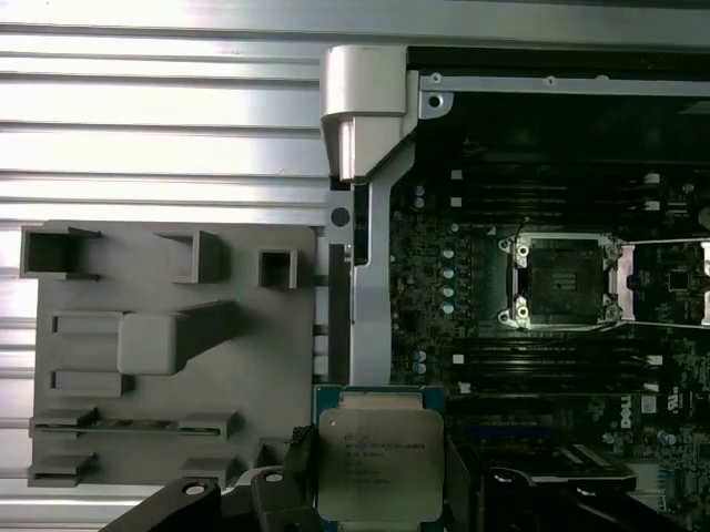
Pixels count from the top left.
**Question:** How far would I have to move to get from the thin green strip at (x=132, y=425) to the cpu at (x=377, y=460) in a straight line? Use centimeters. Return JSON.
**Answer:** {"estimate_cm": 26.3}

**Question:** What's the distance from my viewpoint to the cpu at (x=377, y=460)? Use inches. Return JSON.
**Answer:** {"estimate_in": 5.9}

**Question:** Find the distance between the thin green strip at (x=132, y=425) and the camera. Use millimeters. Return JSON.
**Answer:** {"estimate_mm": 335}

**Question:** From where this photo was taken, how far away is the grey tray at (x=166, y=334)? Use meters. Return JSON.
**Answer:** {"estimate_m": 0.208}

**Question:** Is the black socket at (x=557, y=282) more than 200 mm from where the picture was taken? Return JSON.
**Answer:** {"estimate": true}

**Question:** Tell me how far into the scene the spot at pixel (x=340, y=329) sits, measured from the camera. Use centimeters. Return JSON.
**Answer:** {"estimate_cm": 33.9}

